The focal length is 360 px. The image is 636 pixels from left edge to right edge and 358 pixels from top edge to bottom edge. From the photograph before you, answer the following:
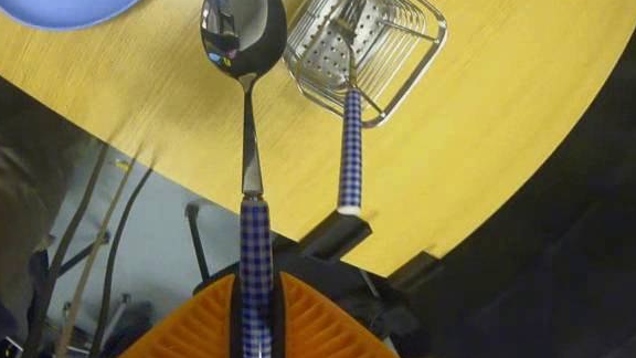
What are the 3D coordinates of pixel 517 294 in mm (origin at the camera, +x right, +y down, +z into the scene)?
(421, 284, 638)

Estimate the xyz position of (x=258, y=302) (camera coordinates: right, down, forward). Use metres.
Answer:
(-0.021, 0.054, 0.130)

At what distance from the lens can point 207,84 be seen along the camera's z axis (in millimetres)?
301

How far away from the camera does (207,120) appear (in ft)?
1.059

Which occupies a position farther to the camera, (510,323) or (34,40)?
(510,323)

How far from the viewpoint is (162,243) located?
4.334 feet

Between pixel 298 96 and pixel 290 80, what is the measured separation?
2.0cm

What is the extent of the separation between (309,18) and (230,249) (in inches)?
48.66

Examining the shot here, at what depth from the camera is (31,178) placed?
0.362 metres

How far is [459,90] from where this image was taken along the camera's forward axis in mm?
358

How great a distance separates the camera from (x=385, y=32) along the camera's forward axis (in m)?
0.297

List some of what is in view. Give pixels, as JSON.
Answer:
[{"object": "fork", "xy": [351, 112]}, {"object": "spoon", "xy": [246, 75]}, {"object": "wire cutlery holder", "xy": [368, 41]}]

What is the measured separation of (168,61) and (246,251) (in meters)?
0.233

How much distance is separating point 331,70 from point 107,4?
20.6 cm

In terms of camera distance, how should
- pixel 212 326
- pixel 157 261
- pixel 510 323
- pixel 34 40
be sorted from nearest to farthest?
pixel 212 326
pixel 34 40
pixel 510 323
pixel 157 261

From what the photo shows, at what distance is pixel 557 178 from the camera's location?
0.613 meters

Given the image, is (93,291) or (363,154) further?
(93,291)

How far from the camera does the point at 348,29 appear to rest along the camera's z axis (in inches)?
11.21
